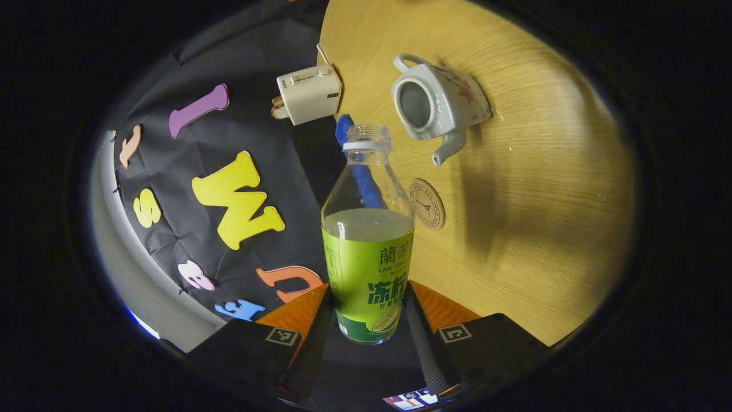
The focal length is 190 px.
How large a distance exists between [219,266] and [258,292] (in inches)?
8.53

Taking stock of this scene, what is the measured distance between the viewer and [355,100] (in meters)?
0.367

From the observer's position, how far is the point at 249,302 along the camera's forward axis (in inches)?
25.22

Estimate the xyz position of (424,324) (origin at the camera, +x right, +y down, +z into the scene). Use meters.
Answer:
(0.031, 0.069, 0.075)

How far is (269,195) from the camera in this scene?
523 mm

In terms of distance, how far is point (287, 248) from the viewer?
58.5 centimetres

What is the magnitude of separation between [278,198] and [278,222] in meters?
0.090

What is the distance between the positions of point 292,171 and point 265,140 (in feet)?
0.498

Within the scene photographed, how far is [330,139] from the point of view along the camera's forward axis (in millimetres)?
530

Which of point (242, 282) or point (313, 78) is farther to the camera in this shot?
point (242, 282)

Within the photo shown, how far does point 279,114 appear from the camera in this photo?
0.385 meters

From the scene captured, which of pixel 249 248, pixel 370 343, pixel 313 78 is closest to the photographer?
pixel 370 343

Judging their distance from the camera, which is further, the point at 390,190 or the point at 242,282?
the point at 242,282

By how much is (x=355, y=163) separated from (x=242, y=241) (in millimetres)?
636

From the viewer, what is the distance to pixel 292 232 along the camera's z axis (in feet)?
1.879

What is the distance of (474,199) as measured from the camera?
20.4cm

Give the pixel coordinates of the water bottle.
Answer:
(368, 252)

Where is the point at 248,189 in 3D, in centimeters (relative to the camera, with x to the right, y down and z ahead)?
(-38.0, -7.4, 50.1)
